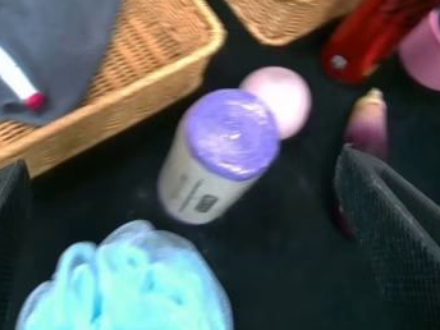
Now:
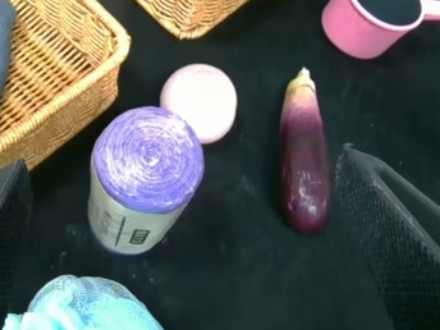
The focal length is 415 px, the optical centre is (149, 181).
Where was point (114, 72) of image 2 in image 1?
[203, 61]
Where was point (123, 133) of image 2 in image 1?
[212, 107]
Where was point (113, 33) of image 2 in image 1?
[209, 26]
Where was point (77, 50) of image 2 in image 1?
[171, 39]
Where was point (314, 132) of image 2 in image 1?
[377, 146]
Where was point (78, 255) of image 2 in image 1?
[145, 214]
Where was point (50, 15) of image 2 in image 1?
[153, 4]
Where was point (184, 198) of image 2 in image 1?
[258, 171]
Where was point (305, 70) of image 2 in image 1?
[376, 91]
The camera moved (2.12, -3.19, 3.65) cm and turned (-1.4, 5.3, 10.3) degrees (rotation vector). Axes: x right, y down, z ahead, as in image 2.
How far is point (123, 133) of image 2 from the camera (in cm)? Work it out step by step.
In image 1: (212, 107)
Lens distortion: small
With the camera's turn undone = (212, 107) rotated by (1.4, -5.3, -10.3) degrees = (159, 91)
Disparity in y = 91 - 133 = -42 px
Pixels from centre = 91 - 181 = -90 px
Depth = (focal length * move down - pixels from centre * move ahead) / disparity = (415 * (-3.19) - (-90) * 3.65) / (-42) = (-1323.85 - (-328.5)) / (-42) = -995.35 / (-42) = 23.7 cm
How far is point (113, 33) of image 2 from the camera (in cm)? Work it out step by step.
In image 1: (209, 26)
Lens distortion: small
With the camera's turn undone = (209, 26) rotated by (1.4, -5.3, -10.3) degrees = (141, 10)
Disparity in x = 141 - 113 = 28 px
Pixels from centre = 141 - 149 = -8 px
Depth = (focal length * move right - pixels from centre * move ahead) / disparity = (415 * 2.12 - (-8) * 3.65) / 28 = (879.8 - (-29.2)) / 28 = 909 / 28 = 32.5 cm
